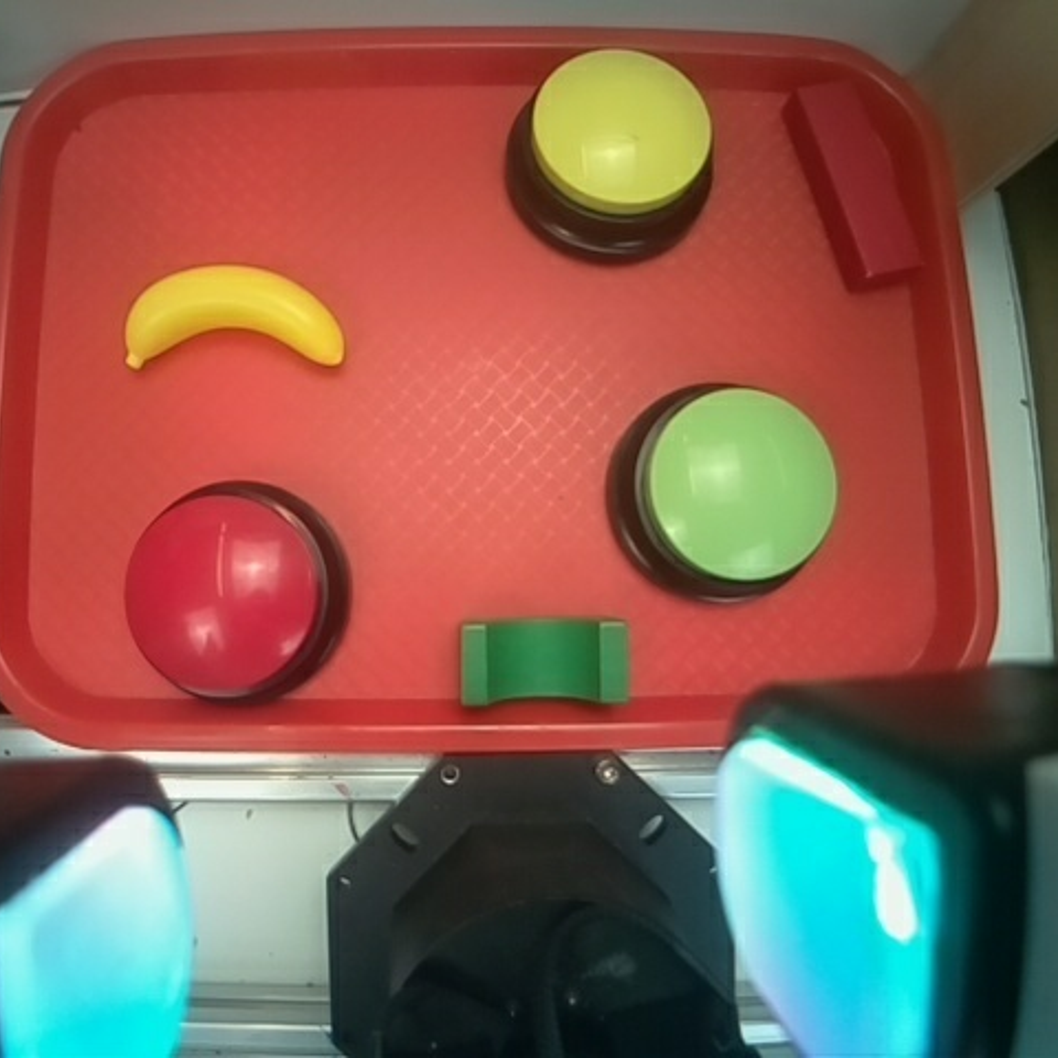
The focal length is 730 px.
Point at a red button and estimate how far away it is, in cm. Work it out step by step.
Pixel: (223, 589)
Edges: (224, 494), (224, 697)
Size in pixels = 697 - 494 = 203 px
True size: about 7.2 cm
Distance = focal length * true size / size in pixels = 730 * 7.2 / 203 = 25.9 cm
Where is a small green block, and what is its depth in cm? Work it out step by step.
Pixel: (543, 664)
Edges: (461, 663), (628, 660)
Size in pixels = sqrt((628 - 461)^2 + (663 - 660)^2) = 167 px
True size: about 6.2 cm
Distance = focal length * true size / size in pixels = 730 * 6.2 / 167 = 27.1 cm
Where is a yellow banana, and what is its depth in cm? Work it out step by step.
Pixel: (232, 316)
Edges: (128, 317), (333, 315)
Size in pixels = sqrt((333 - 128)^2 + (317 - 315)^2) = 205 px
True size: about 8.2 cm
Distance = focal length * true size / size in pixels = 730 * 8.2 / 205 = 29.2 cm
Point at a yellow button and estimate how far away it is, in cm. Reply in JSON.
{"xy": [620, 128], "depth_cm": 28.1}
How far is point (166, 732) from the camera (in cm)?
26.8
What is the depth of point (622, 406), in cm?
30.0
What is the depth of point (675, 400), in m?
0.276
